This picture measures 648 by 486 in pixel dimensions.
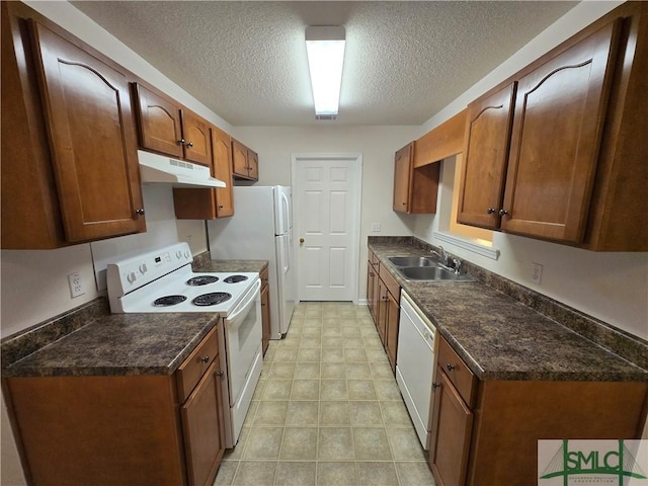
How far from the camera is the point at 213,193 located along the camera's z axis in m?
2.10

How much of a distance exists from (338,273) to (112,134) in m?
3.02

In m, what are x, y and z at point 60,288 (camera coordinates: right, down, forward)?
(-1.22, 0.21, 1.18)

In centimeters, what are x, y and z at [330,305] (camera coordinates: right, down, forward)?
(10, 91, 373)

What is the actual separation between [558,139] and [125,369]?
6.09 ft

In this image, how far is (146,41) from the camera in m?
1.51

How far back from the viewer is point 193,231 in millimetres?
2404

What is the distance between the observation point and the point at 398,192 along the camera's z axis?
3.20m

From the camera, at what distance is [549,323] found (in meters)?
1.28

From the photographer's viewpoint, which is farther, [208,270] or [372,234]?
[372,234]

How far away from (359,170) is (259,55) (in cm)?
198

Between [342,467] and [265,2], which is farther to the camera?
[342,467]

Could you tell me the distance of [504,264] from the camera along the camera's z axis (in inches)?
66.7

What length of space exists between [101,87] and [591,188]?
6.26 feet

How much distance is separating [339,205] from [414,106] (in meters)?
1.47

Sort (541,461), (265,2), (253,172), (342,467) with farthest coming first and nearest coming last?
(253,172) > (342,467) > (265,2) > (541,461)

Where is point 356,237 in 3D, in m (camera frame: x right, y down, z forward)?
(0.46, -0.08, 3.55)

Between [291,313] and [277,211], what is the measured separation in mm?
1353

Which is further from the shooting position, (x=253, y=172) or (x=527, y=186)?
(x=253, y=172)

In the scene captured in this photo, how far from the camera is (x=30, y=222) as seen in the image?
88 centimetres

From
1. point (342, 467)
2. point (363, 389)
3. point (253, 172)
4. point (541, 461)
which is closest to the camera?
point (541, 461)

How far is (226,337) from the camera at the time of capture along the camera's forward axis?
146 centimetres

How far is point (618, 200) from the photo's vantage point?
2.73 ft
